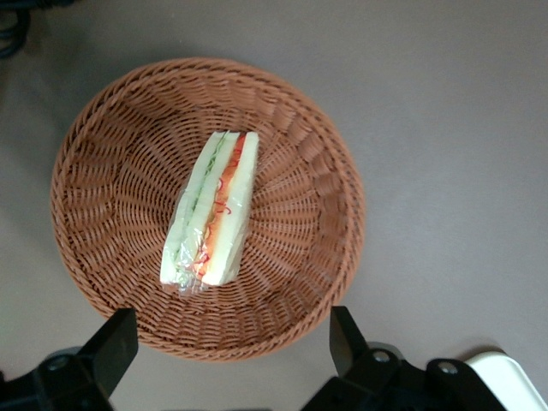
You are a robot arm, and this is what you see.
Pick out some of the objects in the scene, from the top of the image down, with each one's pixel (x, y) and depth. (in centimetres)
1. brown wicker basket: [122, 166], 34.1 cm
2. wrapped sandwich: [203, 247], 24.8 cm

